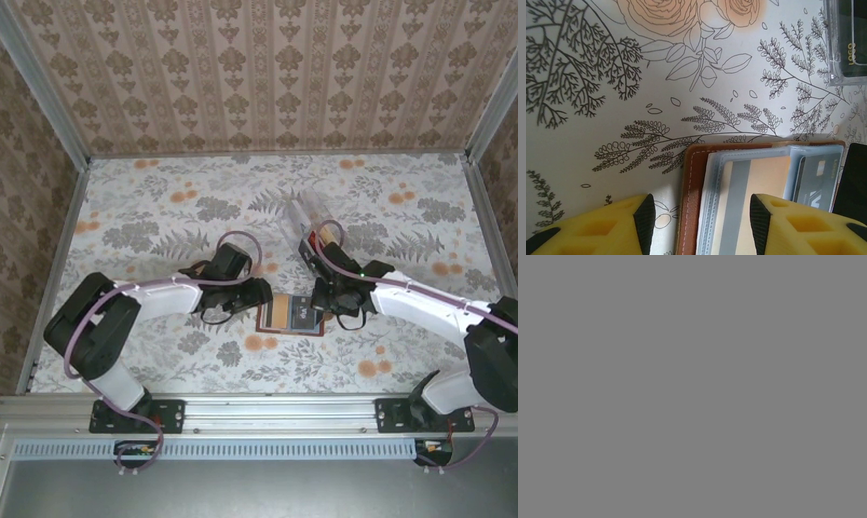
the dark card near (852,31) relative to gripper (centimetres): right: 10, up: 7, forward: 9
